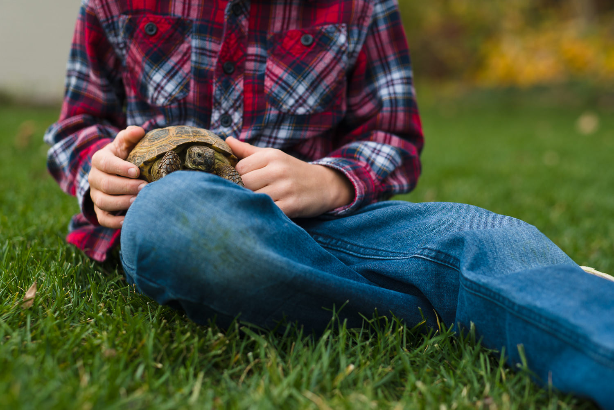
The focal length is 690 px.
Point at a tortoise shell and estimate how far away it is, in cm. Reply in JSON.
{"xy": [174, 141], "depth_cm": 66.7}
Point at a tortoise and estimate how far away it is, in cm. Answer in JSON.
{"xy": [183, 153], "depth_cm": 68.6}
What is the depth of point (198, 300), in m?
0.57
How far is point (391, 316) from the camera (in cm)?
62.9
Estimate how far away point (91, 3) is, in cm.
75.1
